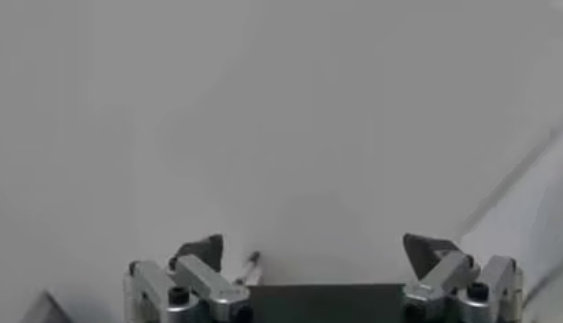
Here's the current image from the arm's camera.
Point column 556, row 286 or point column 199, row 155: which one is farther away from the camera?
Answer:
point column 199, row 155
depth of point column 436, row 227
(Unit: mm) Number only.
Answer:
647
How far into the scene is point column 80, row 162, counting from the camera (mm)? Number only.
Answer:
725
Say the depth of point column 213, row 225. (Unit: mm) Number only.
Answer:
709
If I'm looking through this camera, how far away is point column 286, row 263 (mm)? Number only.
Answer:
702
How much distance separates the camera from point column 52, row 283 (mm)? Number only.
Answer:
793
